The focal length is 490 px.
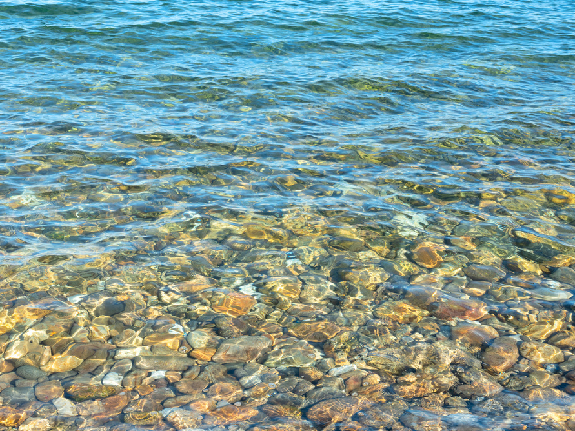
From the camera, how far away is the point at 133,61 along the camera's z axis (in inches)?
484

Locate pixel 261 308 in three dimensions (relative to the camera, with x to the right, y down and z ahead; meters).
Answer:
(-0.27, 0.94, 5.02)

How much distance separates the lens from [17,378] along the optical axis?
4120 mm

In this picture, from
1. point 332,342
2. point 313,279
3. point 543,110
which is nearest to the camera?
point 332,342

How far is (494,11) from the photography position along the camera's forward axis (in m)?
18.5

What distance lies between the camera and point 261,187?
7.20 meters

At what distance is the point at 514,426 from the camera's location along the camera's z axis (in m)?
3.66

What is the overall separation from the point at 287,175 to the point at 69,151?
138 inches

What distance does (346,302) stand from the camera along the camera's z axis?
513 cm

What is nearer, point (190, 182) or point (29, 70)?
point (190, 182)

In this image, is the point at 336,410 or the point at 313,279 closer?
the point at 336,410

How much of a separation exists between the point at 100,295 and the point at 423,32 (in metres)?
13.7

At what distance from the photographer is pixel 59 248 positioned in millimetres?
5680

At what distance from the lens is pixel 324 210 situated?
6681mm

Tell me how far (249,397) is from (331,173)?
431cm

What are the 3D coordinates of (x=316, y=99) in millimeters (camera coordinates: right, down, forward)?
(615, -2463, 10427)

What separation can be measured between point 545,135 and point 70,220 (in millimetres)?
8104

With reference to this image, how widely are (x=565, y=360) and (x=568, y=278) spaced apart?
1.40m

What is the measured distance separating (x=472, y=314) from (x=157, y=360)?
10.1 feet

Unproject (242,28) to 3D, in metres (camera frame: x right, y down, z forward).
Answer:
(-1.37, -5.76, 15.16)

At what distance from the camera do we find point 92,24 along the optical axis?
48.7 ft

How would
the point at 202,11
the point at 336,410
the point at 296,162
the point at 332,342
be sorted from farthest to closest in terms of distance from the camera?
1. the point at 202,11
2. the point at 296,162
3. the point at 332,342
4. the point at 336,410

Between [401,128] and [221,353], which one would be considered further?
[401,128]
